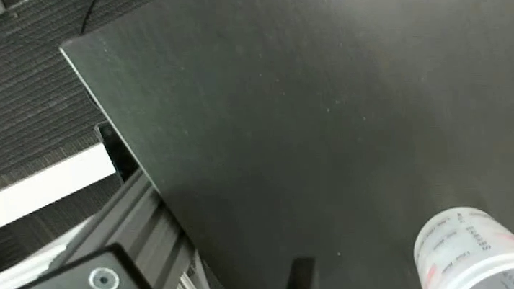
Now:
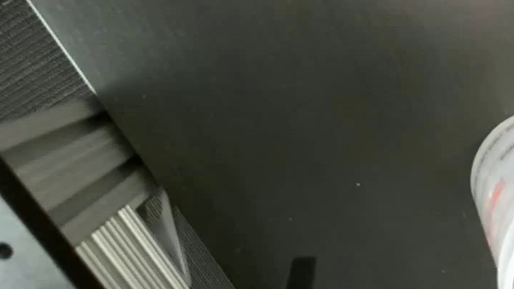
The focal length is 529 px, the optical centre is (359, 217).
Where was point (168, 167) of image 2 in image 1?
[206, 242]
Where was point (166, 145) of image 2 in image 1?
[206, 227]
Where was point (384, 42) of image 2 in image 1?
[359, 165]
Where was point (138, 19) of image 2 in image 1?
[195, 148]
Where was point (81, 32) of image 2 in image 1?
[156, 156]
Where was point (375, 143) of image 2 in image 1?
[351, 227]
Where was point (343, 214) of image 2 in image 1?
[326, 273]
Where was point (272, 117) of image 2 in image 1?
[281, 210]
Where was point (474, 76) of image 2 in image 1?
[417, 187]
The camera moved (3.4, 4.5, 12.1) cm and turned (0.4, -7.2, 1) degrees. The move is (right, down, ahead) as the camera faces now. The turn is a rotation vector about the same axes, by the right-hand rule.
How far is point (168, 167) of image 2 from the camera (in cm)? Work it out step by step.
In image 1: (206, 242)
Lens distortion: small
Corrected for the turn = (206, 242) rotated by (-0.4, 7.2, -1) degrees = (276, 247)
Disparity in x = 276 - 168 = 108 px
Pixels from centre = 276 - 359 = -83 px
Depth = (focal length * move right - pixels from centre * move ahead) / disparity = (529 * 3.4 - (-83) * 12.1) / 108 = (1798.6 - (-1004.3)) / 108 = 2802.9 / 108 = 26.0 cm
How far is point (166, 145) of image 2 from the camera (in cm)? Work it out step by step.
In image 1: (206, 227)
Lens distortion: small
Corrected for the turn = (206, 227) rotated by (-0.4, 7.2, -1) degrees = (276, 232)
Disparity in x = 276 - 166 = 110 px
Pixels from centre = 276 - 359 = -83 px
Depth = (focal length * move right - pixels from centre * move ahead) / disparity = (529 * 3.4 - (-83) * 12.1) / 110 = (1798.6 - (-1004.3)) / 110 = 2802.9 / 110 = 25.5 cm
